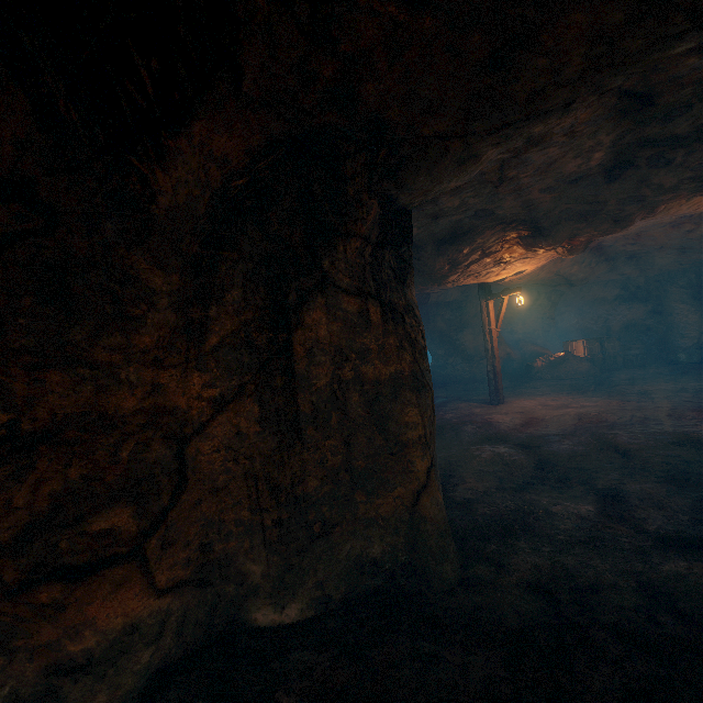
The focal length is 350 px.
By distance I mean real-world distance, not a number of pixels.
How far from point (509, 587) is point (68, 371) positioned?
440cm

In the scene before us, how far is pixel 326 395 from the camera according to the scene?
12.5 feet

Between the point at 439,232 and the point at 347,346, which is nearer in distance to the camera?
the point at 347,346

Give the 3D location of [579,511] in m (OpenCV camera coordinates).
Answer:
(3.23, 2.26, 4.98)

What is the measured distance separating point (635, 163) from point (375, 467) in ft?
21.3

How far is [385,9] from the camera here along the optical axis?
198cm

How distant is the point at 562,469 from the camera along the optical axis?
6.55 meters

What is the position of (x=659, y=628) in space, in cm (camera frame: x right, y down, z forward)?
(262, 236, 299)

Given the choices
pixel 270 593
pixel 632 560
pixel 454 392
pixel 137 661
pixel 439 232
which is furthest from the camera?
pixel 454 392

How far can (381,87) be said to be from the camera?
8.41 feet

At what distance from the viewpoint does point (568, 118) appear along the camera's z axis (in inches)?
172

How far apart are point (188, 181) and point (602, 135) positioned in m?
5.59

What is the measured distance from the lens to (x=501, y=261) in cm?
1052

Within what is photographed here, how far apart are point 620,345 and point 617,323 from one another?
2.54m

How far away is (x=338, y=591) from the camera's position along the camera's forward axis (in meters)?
3.73

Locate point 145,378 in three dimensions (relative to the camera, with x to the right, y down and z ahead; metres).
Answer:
(-1.55, 0.20, 2.64)

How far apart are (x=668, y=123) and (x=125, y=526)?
7.78 metres

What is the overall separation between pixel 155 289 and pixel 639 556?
5.54 m

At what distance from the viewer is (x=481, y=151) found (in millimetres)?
3604

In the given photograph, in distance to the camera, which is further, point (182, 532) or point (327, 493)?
point (327, 493)

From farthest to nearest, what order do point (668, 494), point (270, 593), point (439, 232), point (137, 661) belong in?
1. point (439, 232)
2. point (668, 494)
3. point (270, 593)
4. point (137, 661)

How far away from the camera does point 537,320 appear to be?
22.5 m
